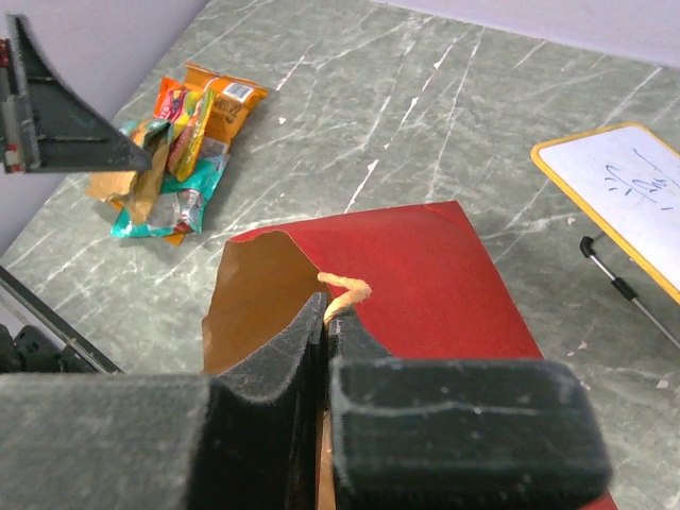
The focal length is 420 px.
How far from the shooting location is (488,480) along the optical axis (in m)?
0.04

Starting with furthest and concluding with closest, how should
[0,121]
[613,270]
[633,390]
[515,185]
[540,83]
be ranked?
1. [540,83]
2. [515,185]
3. [613,270]
4. [633,390]
5. [0,121]

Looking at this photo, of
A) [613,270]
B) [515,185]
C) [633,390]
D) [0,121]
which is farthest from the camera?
[515,185]

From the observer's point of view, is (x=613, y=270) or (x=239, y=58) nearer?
(x=613, y=270)

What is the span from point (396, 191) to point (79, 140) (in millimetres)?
370

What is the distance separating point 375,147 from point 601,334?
1.205ft

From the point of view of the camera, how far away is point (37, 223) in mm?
708

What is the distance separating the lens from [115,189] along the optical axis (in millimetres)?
594

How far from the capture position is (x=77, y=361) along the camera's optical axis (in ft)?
1.90

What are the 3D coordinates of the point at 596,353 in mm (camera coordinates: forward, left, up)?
(439, -264, -107)

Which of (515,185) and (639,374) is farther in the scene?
(515,185)

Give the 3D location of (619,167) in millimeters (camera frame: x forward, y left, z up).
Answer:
(416, -274, 85)

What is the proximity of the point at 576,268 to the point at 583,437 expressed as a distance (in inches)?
19.62

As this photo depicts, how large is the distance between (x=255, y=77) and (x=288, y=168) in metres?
0.21

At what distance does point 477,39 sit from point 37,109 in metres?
0.58

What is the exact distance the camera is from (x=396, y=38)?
0.66 metres

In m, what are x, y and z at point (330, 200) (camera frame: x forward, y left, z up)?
(0.585, 0.024, 0.072)

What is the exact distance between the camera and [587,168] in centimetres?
39.6

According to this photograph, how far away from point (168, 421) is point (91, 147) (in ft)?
1.13

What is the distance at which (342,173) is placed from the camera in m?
0.60

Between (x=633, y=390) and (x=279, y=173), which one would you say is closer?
(x=633, y=390)

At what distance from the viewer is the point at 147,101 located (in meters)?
0.76

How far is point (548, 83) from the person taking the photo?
0.57 m
